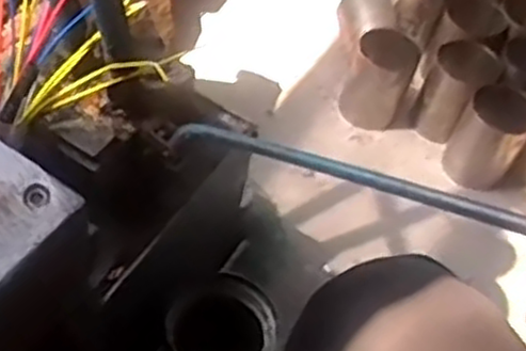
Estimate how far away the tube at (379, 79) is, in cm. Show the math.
Edges: (396, 29), (361, 128)
Physical size ≈ 15.9 cm
Size in pixels = √((396 - 361)² + (128 - 29)²) = 105 px
Focal length ≈ 790 px
Distance from the camera = focal length × physical size / size in pixels = 790 × 15.9 / 105 = 119.6 cm
